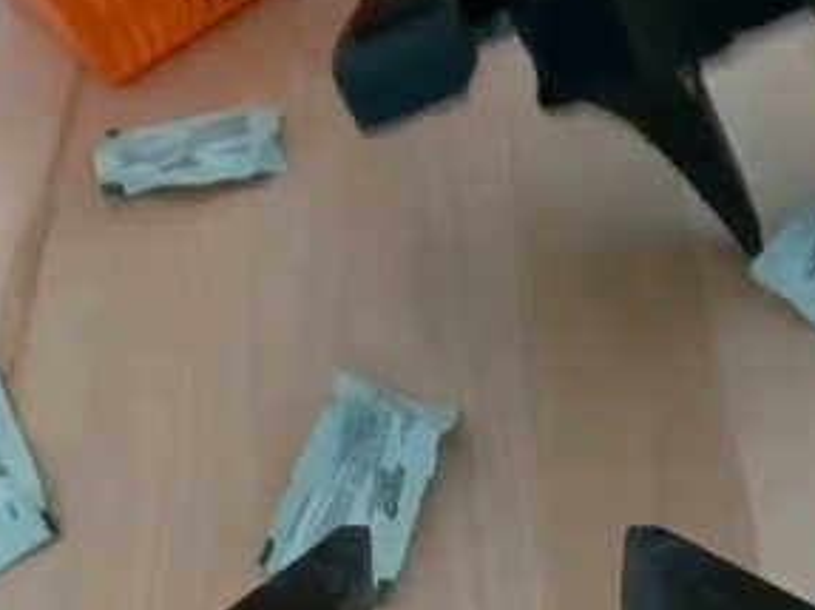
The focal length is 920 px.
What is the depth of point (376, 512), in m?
0.220
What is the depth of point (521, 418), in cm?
22.9
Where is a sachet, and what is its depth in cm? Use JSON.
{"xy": [364, 469], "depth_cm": 22.5}
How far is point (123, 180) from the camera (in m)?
0.279
